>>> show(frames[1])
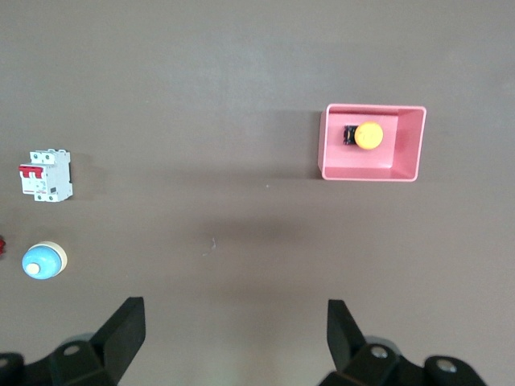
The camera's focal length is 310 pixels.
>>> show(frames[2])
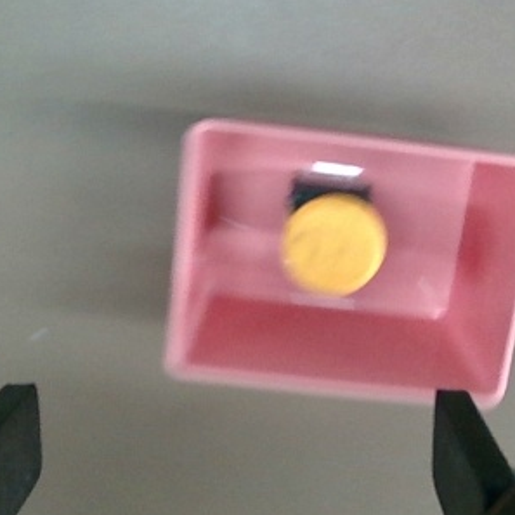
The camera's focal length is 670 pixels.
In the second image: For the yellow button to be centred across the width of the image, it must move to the left.
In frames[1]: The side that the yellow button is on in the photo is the right.
